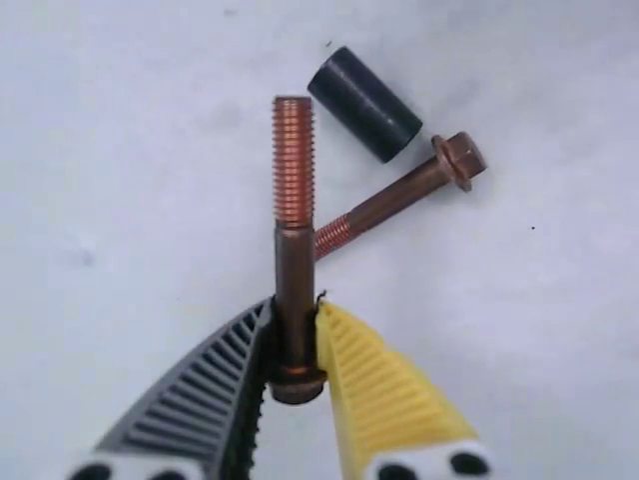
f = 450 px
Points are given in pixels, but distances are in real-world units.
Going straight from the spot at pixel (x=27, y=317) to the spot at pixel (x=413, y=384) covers 8.5 inches.
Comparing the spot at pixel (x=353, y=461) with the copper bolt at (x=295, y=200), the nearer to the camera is the spot at pixel (x=353, y=461).
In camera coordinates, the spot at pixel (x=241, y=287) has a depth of 7.7 inches.
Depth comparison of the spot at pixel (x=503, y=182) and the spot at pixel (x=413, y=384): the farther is the spot at pixel (x=503, y=182).
